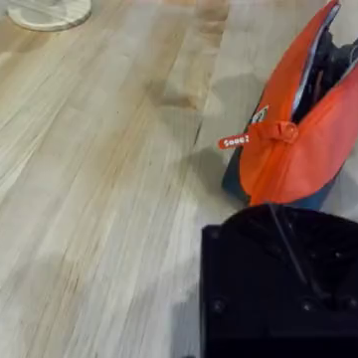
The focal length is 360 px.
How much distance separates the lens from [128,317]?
0.242 meters

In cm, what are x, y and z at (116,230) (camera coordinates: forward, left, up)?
(28.2, 4.8, -4.0)

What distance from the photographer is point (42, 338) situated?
232 mm

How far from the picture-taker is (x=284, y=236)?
0.133 m

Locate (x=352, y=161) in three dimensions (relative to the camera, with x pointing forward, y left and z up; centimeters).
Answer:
(33.7, -16.4, 1.6)

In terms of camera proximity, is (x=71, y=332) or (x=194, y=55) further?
(x=194, y=55)

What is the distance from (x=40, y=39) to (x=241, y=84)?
0.242 metres

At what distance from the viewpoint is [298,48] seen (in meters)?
0.270

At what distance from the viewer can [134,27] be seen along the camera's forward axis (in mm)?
461

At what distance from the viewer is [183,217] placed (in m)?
0.291

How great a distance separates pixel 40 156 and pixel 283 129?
21.0 centimetres

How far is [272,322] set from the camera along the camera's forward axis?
0.096 meters

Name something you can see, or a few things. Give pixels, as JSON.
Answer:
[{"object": "round pale disc", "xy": [48, 12]}]

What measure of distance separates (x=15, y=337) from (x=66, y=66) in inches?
11.20

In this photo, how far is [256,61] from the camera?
42.9 centimetres

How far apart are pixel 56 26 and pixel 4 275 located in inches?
12.29

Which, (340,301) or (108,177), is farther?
(108,177)

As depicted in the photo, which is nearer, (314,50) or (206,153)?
(314,50)
